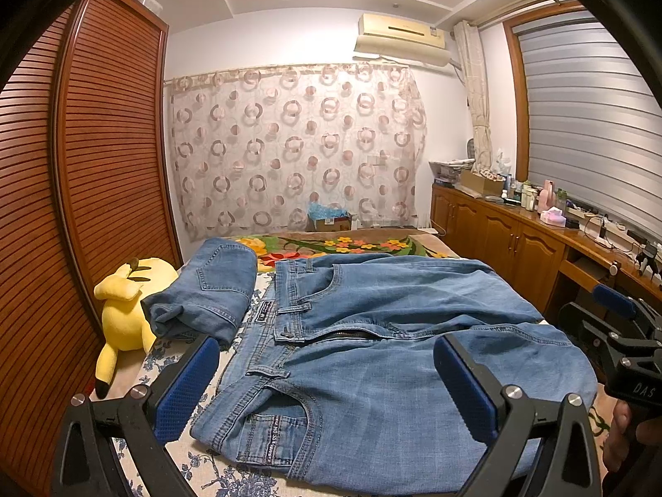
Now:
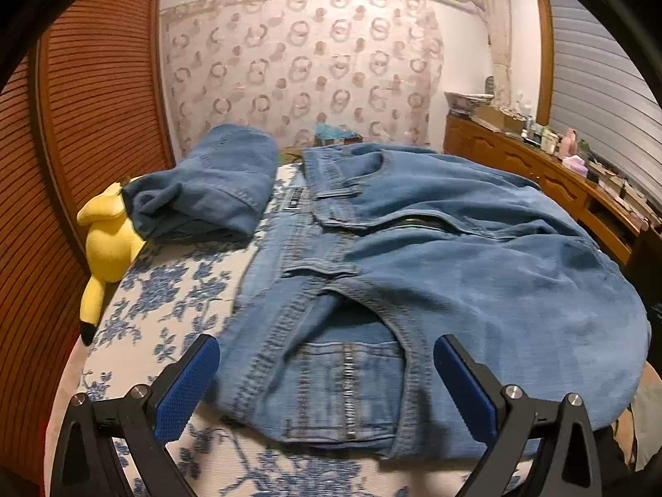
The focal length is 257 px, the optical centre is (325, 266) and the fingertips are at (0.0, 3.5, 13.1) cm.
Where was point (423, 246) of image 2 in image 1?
[341, 354]
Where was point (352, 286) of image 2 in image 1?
[281, 385]
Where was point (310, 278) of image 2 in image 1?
[260, 378]
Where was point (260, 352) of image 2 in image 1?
[228, 417]
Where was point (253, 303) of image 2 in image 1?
[227, 390]
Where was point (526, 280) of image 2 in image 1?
[422, 376]
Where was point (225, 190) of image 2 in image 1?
[213, 311]
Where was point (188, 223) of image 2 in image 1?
[189, 331]
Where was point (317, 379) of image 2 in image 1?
[258, 433]
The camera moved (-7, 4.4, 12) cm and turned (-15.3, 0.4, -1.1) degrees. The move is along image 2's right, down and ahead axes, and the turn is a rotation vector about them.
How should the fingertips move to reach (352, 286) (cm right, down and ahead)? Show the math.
In image 1: (281, 385)
Lens distortion: too large to triangulate
Depth ≈ 16.5 cm
Right of the camera = (x − centre x) × depth ÷ focal length = (352 − 325) × 16.5 ÷ 257 = 1.7 cm
Down from the camera = (y − centre y) × depth ÷ focal length = (286 − 266) × 16.5 ÷ 257 = 1.3 cm
From the fingertips = (right, down, depth) − fingertips = (1.7, 1.3, 16.5) − (0.0, 3.5, 13.1) = (1.7, -2.2, 3.4) cm
Would closing now pinch that exact spot? no
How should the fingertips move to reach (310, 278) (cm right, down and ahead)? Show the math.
In image 1: (260, 378)
Lens distortion: too large to triangulate
Depth ≈ 18.2 cm
Right of the camera = (x − centre x) × depth ÷ focal length = (310 − 325) × 18.2 ÷ 257 = -1.1 cm
Down from the camera = (y − centre y) × depth ÷ focal length = (278 − 266) × 18.2 ÷ 257 = 0.8 cm
From the fingertips = (right, down, depth) − fingertips = (-1.1, 0.8, 18.2) − (0.0, 3.5, 13.1) = (-1.1, -2.7, 5.1) cm
Would closing now pinch that exact spot? no
